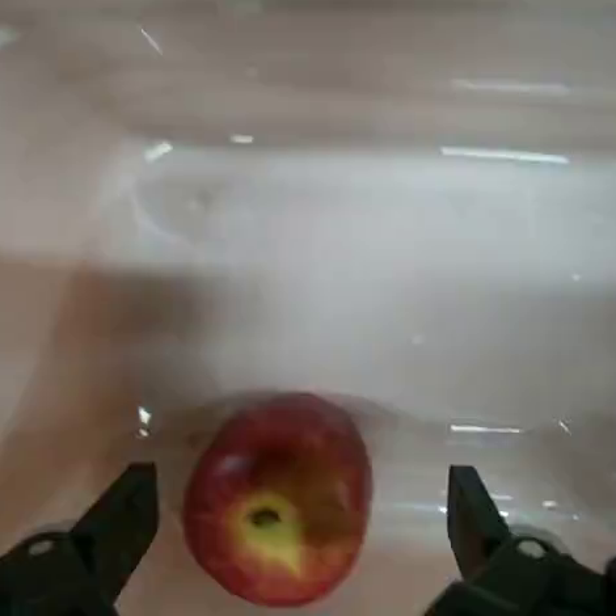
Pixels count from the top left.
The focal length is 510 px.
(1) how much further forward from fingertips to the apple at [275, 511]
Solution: ~25 mm
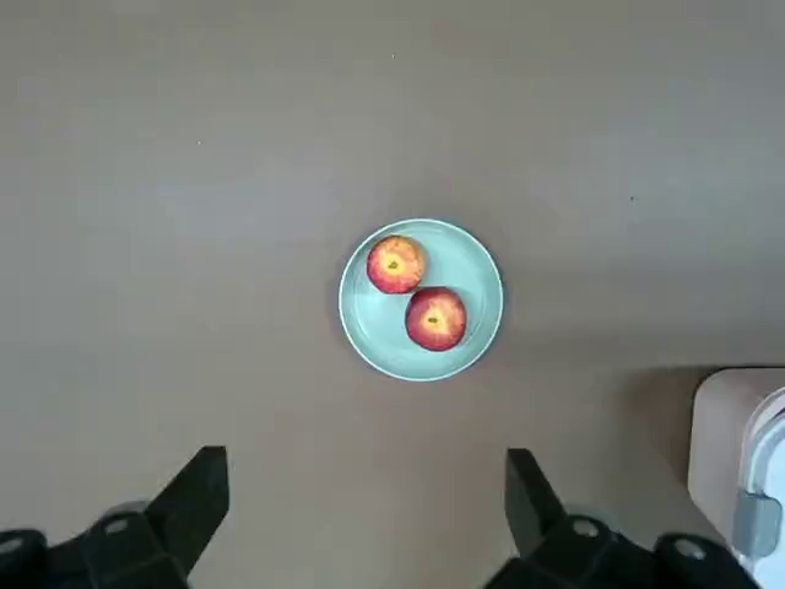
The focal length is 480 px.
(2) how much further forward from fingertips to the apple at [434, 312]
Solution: ~383 mm
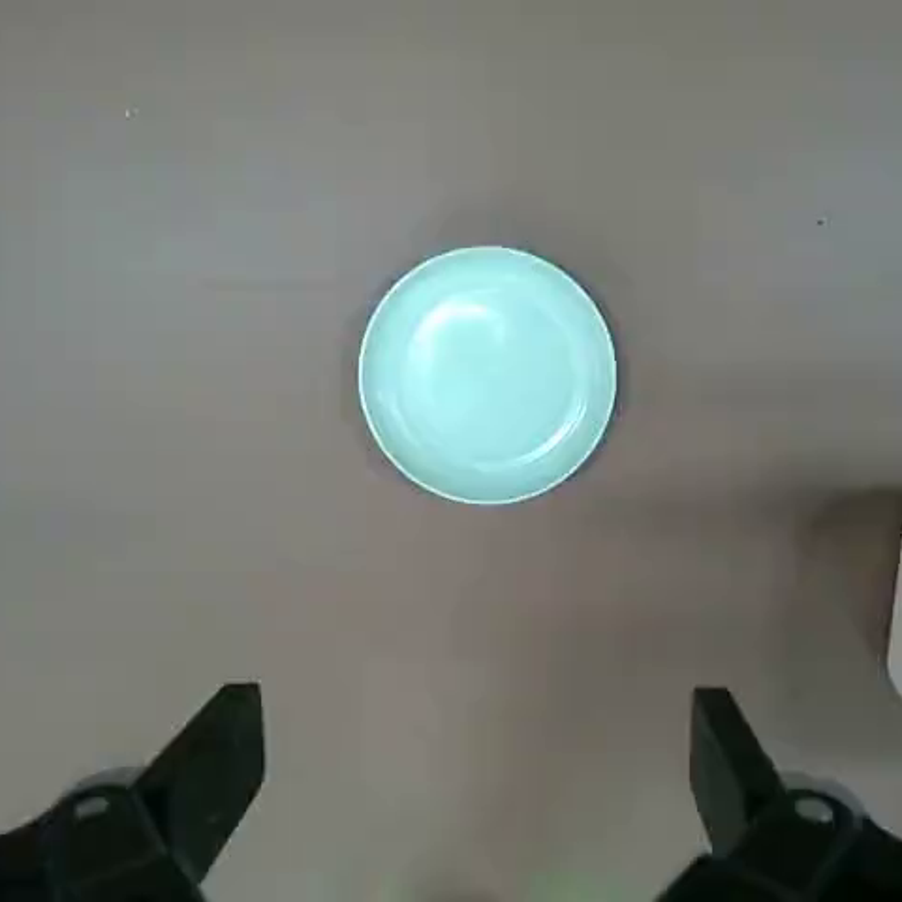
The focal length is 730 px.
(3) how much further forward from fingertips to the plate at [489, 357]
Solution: ~433 mm
